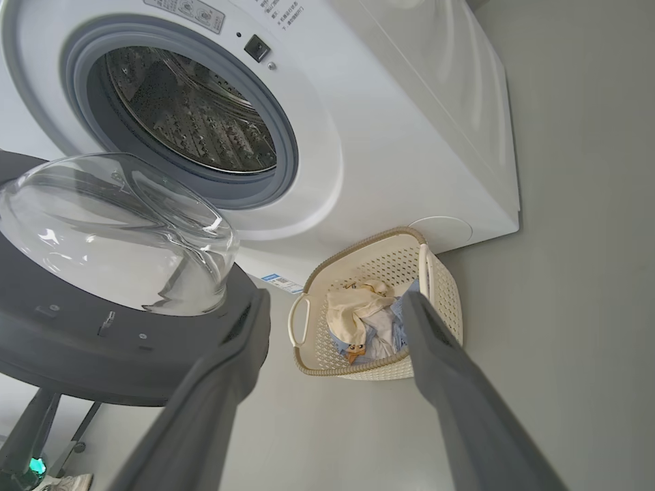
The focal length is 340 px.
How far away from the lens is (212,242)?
0.421m

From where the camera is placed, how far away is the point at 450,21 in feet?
1.715

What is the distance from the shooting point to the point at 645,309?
37.0 centimetres

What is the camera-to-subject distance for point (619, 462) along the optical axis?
0.324m

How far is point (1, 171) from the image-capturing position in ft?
1.171

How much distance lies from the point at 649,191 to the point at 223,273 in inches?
21.91

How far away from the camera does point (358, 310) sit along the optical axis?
1.861 feet

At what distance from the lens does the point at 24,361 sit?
0.785ft

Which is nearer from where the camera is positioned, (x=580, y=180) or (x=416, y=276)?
(x=580, y=180)

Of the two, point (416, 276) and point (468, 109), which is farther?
point (416, 276)

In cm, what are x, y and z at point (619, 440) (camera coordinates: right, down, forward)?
(30.0, 20.0, 33.3)

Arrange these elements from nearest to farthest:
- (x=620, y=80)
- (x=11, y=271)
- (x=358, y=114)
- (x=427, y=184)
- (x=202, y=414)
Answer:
(x=202, y=414)
(x=11, y=271)
(x=358, y=114)
(x=427, y=184)
(x=620, y=80)

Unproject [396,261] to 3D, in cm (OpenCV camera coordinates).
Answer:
(12.2, 3.0, 60.3)

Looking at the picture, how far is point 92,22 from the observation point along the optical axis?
1.176ft

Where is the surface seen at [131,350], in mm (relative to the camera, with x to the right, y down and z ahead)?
(-170, 91, 289)

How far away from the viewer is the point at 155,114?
1.948ft

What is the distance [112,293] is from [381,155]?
13.17 inches

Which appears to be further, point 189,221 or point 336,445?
point 336,445

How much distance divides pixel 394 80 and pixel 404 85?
19 mm

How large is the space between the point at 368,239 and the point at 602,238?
1.076ft

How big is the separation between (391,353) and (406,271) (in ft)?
0.479

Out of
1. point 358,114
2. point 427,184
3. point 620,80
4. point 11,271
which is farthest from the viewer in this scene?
point 620,80

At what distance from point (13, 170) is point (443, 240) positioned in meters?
0.588
